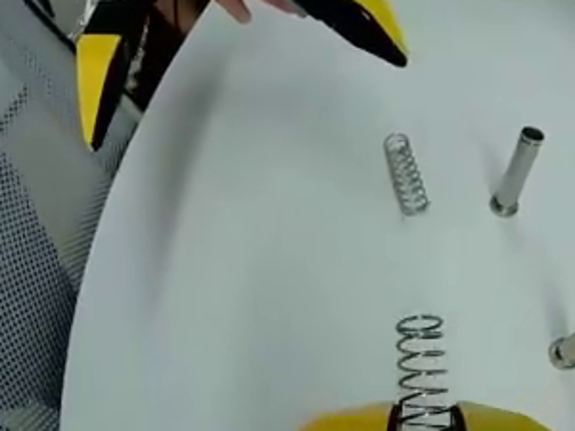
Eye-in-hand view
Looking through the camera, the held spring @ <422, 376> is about 16.5 centimeters away.
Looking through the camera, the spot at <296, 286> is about 20.4 centimeters away.
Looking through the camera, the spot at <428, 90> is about 29.6 centimeters away.
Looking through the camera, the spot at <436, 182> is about 23.5 centimeters away.
